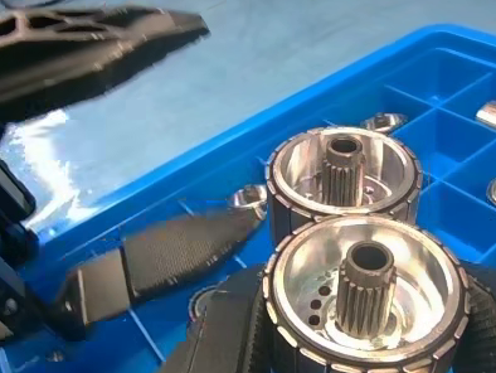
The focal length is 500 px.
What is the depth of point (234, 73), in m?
0.501
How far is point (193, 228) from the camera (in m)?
0.173
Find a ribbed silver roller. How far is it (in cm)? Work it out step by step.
Pixel: (361, 371)
Opposite edges: (271, 322), (466, 322)
Apparent span = 466 − 271 = 195 px
Physical span ≈ 3.1 cm
Distance from the camera = focal length × physical span ÷ apparent span = 500 × 3.1 ÷ 195 = 7.9 cm
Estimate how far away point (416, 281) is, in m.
0.088
